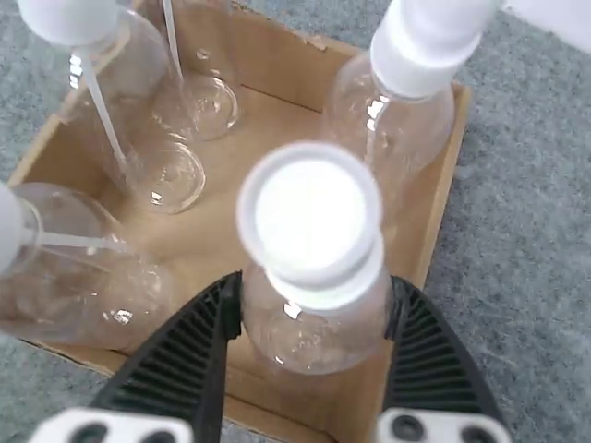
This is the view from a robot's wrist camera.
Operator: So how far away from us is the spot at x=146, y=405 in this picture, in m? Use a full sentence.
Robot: The camera sees the spot at x=146, y=405 at a depth of 0.081 meters.
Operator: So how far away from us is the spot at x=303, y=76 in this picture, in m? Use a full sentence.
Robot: The camera sees the spot at x=303, y=76 at a depth of 0.202 meters.
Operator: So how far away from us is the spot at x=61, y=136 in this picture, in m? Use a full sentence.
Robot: The camera sees the spot at x=61, y=136 at a depth of 0.162 meters.
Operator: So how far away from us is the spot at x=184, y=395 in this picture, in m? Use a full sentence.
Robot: The camera sees the spot at x=184, y=395 at a depth of 0.085 meters.
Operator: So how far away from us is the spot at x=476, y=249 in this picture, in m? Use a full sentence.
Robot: The camera sees the spot at x=476, y=249 at a depth of 0.202 meters.
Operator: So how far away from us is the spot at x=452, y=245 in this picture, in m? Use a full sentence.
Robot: The camera sees the spot at x=452, y=245 at a depth of 0.202 meters.
